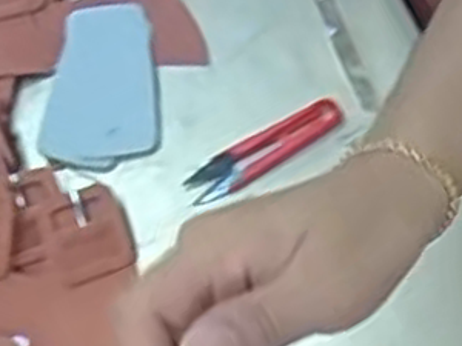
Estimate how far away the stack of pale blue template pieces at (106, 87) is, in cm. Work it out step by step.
Edges: (100, 4), (100, 172)
True size ~ 10.4 cm
Size in the image = 172 - 4 = 168 px
Focal length ~ 1010 px
Distance from the camera = focal length * true size / size in the image = 1010 * 10.4 / 168 = 62.5 cm
